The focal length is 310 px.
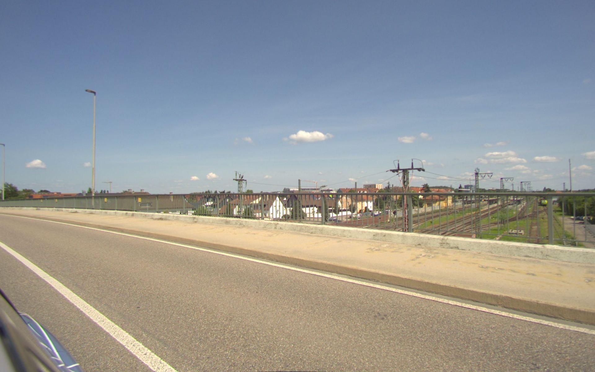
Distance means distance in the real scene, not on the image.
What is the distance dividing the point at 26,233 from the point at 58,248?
17.8 ft

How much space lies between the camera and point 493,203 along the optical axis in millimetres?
6129

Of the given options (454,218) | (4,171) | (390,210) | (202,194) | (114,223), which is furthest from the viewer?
(4,171)

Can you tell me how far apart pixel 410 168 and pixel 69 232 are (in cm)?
2229

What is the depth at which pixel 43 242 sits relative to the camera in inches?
371

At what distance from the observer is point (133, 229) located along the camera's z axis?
433 inches

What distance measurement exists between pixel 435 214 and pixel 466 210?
612 mm

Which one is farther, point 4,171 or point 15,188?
point 15,188

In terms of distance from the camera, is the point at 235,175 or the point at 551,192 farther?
the point at 235,175

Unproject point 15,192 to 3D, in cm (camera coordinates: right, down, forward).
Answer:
(-4899, 124, 5464)

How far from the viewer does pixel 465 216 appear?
20.8 ft

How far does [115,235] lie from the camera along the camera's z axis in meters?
10.5

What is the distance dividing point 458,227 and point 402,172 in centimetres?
1950

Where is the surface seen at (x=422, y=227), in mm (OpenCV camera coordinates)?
(2923, 935, 6987)

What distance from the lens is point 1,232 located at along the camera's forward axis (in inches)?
480

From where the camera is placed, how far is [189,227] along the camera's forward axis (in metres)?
11.2

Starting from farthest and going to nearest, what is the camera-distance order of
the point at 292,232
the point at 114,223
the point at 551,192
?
1. the point at 114,223
2. the point at 292,232
3. the point at 551,192

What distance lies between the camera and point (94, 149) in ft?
71.9

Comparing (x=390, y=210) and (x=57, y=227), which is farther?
(x=57, y=227)

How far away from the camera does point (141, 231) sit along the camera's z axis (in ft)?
33.9

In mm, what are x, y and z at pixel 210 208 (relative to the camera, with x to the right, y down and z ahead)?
(-3276, 902, 12272)

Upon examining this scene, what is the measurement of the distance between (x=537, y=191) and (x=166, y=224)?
1195cm

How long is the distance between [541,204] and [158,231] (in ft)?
33.0
